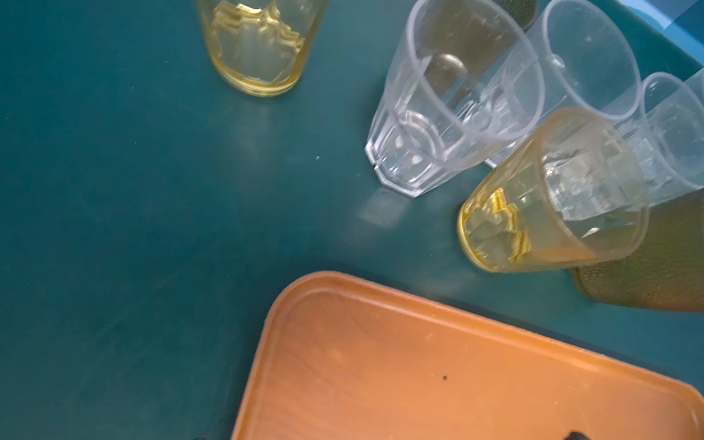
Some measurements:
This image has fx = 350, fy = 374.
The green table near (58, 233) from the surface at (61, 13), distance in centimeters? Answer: approx 11.8 cm
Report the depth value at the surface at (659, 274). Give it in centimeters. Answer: Looks like 20.1 cm.
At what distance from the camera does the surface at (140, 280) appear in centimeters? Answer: 18.5 cm from the camera.
